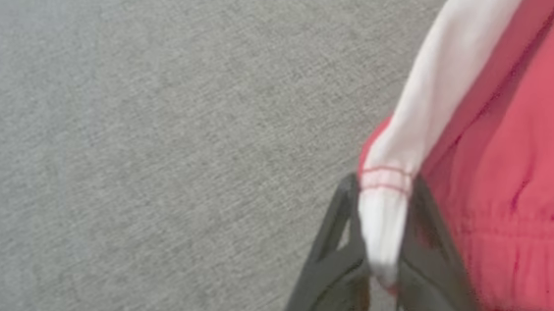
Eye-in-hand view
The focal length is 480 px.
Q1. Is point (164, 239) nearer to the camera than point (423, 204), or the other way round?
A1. point (423, 204)

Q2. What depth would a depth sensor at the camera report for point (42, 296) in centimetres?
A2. 14.0 centimeters

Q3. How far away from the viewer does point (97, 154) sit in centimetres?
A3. 16.6 centimeters

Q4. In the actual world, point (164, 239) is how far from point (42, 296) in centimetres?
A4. 3.3 centimeters

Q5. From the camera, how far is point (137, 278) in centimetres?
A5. 13.5 centimeters

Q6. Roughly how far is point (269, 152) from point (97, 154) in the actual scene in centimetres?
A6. 5.6 centimeters

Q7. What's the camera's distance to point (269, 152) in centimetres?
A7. 14.9 centimeters

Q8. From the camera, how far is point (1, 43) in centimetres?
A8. 22.6 centimeters

